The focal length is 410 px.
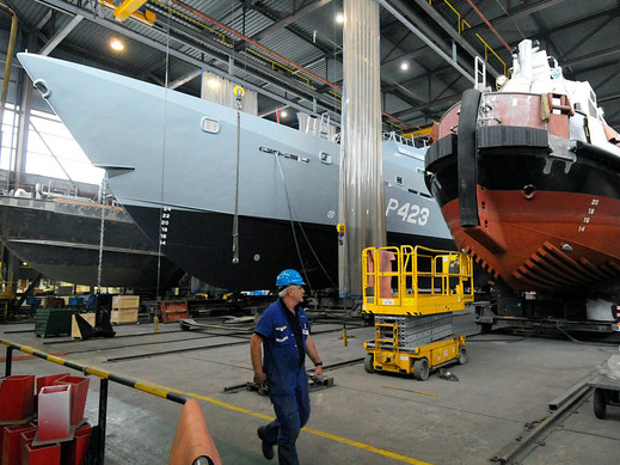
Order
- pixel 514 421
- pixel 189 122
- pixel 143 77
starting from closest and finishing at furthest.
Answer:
1. pixel 514 421
2. pixel 189 122
3. pixel 143 77

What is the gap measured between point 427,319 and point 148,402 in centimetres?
345

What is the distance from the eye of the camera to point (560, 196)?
6.35 metres

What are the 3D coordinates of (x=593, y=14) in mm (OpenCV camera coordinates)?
(9816, -7533, 13629)

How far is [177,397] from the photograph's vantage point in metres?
2.19

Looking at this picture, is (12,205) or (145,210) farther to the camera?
(12,205)

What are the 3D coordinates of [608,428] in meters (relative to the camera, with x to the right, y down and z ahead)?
(2.51, 1.65, 3.28)

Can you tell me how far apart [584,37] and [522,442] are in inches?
661

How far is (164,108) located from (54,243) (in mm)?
6023

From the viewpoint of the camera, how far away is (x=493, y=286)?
877 cm

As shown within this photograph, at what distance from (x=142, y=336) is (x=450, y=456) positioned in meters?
8.03

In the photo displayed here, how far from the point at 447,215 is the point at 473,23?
10.3m

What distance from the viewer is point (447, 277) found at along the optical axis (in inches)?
241

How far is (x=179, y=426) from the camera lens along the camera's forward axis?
1.39 m

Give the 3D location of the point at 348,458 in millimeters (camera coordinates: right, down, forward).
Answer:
(277, 1605, 2907)

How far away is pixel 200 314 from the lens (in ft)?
42.5

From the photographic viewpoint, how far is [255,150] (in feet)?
32.4

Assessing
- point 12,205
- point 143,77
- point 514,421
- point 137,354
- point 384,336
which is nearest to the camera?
point 514,421

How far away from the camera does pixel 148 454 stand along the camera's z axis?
10.3ft

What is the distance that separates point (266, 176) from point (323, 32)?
803 centimetres

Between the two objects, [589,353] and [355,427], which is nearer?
[355,427]

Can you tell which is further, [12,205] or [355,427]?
[12,205]

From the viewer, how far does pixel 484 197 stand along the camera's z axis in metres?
6.46
